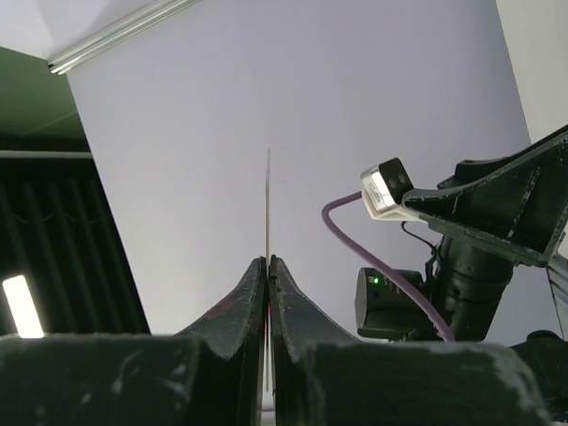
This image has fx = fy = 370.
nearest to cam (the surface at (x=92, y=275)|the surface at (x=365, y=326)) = surface at (x=365, y=326)
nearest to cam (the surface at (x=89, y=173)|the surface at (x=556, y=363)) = surface at (x=556, y=363)
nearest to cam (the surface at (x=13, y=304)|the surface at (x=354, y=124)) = surface at (x=354, y=124)
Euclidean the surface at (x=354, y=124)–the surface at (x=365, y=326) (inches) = 20
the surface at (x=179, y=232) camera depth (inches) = 34
